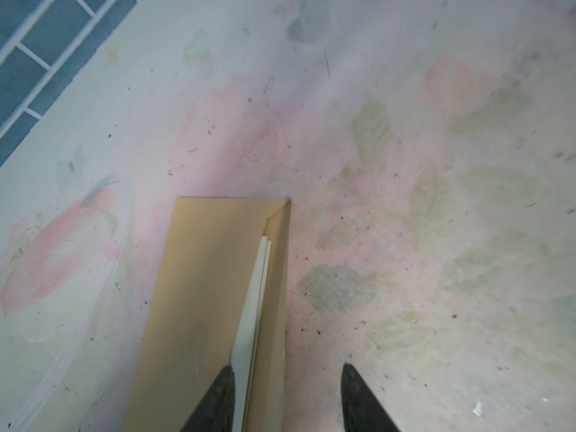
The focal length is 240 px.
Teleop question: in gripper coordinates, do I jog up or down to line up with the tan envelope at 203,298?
down
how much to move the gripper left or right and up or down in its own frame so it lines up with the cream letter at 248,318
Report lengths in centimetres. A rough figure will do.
left by 3, then down by 4
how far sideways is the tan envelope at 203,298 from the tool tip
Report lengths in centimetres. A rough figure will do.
left by 6
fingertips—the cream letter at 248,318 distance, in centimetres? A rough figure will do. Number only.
9
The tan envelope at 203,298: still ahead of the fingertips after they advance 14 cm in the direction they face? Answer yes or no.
no
